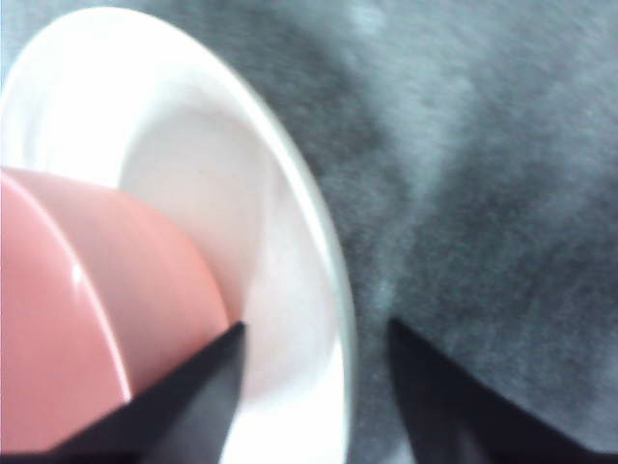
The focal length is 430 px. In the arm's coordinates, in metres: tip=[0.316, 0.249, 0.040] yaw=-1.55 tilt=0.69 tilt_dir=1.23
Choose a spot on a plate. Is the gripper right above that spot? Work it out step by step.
Plate: pixel (114, 101)
Where the gripper would land: (320, 335)
Gap right in the picture ≈ -0.079 m
Gap up in the picture ≈ 0.068 m
Picture right, in the arm's axes = (cos(yaw), sin(yaw)) = (cos(-1.55), sin(-1.55)) = (0.021, -1.000)
Picture up, in the arm's axes = (-sin(yaw), cos(yaw)) = (1.000, 0.021)
Move = gap right × picture right + gap up × picture up = -0.079 × (0.021, -1.000) + 0.068 × (1.000, 0.021) = (0.066, 0.080) m
Target = tip + move = (0.316, 0.249) + (0.066, 0.080) = (0.382, 0.329) m
Distance to move = √(0.066² + 0.080²) = 0.104 m
Lined up (within 0.02 m)? 0.104 ≥ 0.02, so no
